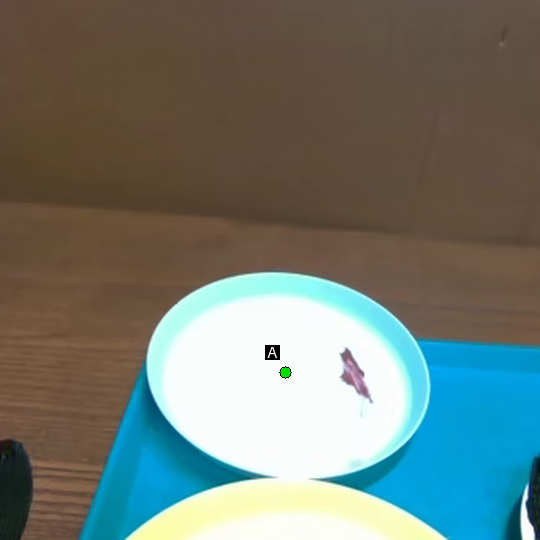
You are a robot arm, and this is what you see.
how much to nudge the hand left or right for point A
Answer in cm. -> 0.4cm right
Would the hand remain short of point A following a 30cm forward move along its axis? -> no
